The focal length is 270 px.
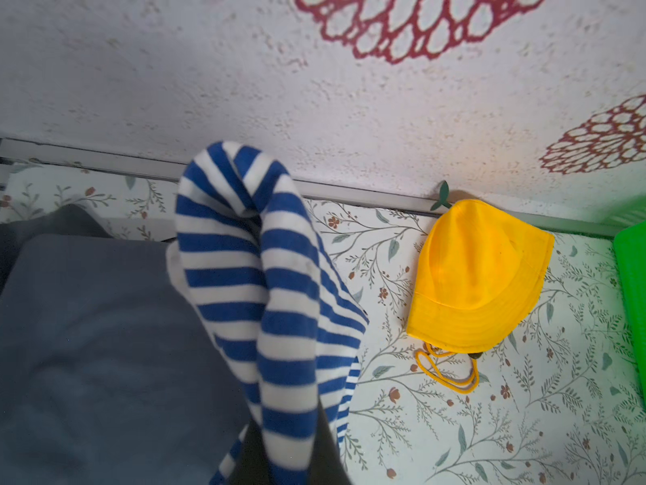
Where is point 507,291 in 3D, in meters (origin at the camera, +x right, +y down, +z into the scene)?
(0.254, 0.064, 0.404)

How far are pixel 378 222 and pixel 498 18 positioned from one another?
8.61 inches

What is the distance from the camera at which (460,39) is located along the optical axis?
0.218 meters

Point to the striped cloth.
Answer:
(286, 303)

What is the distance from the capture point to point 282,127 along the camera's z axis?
295 millimetres

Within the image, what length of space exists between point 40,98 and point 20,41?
0.059 meters

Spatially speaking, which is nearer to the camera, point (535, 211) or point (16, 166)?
point (16, 166)

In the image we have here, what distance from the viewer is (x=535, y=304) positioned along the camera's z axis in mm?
430

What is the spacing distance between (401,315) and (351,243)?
0.346 ft

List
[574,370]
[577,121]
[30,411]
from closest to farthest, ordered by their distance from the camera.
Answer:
[30,411] → [577,121] → [574,370]

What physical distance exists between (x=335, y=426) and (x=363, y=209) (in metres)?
0.289

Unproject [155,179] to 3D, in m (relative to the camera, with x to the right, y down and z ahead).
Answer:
(-0.205, -0.072, 0.311)

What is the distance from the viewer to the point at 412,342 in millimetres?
350

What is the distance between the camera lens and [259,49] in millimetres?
213

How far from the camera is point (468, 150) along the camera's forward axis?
348mm

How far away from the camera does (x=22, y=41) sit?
0.627 feet

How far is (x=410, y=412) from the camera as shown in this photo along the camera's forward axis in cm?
32.6

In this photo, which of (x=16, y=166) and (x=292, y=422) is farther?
(x=16, y=166)
